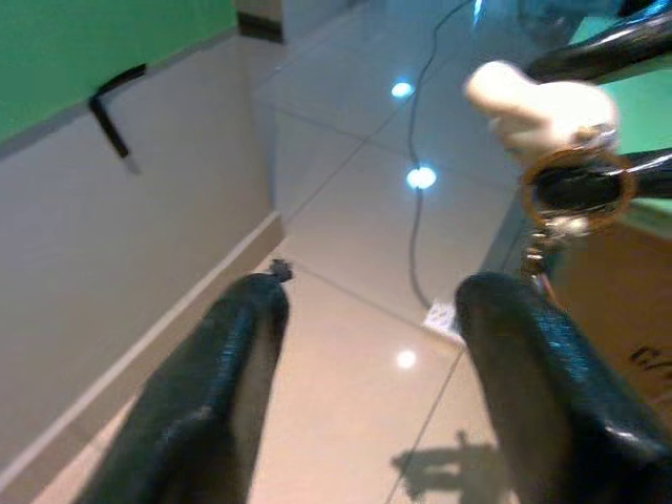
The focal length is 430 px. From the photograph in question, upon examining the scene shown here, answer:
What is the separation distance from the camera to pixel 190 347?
7.1cm

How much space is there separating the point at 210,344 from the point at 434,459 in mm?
828

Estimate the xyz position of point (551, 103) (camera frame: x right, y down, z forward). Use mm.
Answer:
(58, -41, 115)

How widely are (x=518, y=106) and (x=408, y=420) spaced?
80.1cm

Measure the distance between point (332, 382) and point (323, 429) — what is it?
0.09m

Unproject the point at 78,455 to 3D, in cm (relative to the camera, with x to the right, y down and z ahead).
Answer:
(-48.7, 37.5, 77.9)

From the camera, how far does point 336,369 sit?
881 millimetres

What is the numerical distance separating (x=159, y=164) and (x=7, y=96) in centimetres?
23.3

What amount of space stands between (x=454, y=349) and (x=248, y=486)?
0.89m

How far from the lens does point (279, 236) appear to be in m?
1.06

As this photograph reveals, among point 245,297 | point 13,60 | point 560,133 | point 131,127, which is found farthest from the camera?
point 131,127

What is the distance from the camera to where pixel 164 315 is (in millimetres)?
849

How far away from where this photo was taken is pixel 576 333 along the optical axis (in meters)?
0.07

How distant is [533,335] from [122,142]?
65.3cm

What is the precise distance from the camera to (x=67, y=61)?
49.4cm

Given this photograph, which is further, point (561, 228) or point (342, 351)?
point (342, 351)

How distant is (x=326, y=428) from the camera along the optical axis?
2.673ft

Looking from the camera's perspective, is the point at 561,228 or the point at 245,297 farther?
the point at 561,228

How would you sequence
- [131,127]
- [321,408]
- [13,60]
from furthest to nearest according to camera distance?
1. [321,408]
2. [131,127]
3. [13,60]

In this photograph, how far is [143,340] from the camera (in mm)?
820

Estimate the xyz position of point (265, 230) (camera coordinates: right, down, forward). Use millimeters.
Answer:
(-178, -53, 1001)

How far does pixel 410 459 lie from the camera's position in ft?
2.58

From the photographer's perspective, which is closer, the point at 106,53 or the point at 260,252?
the point at 106,53
